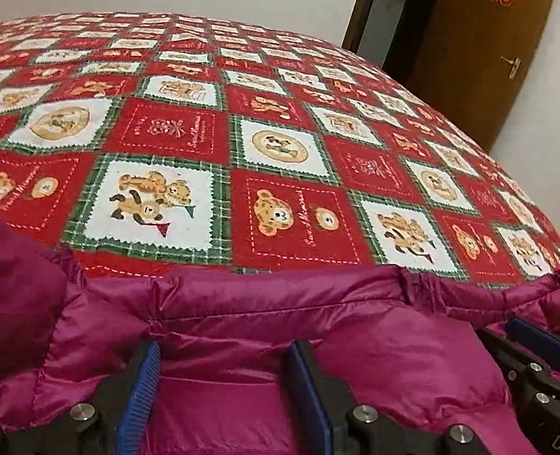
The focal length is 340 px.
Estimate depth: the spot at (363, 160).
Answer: 13 inches
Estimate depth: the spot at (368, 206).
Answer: 11 inches
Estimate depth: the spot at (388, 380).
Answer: 4 inches
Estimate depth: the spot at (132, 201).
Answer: 8 inches
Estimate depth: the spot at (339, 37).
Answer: 79 inches
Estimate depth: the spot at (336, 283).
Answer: 6 inches
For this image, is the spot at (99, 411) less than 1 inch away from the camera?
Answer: no
